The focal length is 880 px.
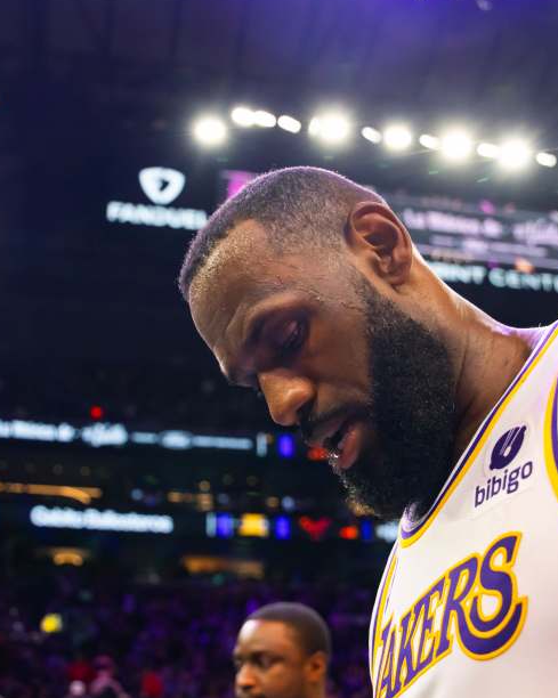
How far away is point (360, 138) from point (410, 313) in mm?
9501

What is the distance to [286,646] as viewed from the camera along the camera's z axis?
3230mm

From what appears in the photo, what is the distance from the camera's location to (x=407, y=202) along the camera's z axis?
9.29 meters

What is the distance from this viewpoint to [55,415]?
52.1 ft

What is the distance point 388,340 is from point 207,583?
62.9 feet

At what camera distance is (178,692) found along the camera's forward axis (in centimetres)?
1126

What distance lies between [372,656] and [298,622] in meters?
2.09

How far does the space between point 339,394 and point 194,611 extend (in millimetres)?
16653

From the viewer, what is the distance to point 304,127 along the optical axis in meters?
10.3

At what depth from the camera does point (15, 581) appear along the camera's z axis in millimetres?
17678

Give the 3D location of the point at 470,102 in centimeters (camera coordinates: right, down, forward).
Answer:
(235, -303, 1089)

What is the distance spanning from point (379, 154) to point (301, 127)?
0.97 m

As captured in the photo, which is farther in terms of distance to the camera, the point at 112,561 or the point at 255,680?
the point at 112,561

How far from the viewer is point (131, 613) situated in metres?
16.2

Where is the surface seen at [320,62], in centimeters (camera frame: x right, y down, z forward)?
(48, -339, 1042)

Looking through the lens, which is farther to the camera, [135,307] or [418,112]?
[135,307]

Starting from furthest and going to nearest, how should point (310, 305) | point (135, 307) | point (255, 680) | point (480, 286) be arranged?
point (135, 307) → point (480, 286) → point (255, 680) → point (310, 305)

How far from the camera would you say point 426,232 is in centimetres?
898

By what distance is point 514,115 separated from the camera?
35.7 ft

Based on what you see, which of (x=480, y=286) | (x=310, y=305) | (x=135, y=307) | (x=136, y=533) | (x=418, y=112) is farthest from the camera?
(x=136, y=533)

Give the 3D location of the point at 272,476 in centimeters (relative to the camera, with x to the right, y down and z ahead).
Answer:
(-14, 257, 1769)

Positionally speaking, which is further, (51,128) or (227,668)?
(227,668)

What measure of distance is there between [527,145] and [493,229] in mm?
1657
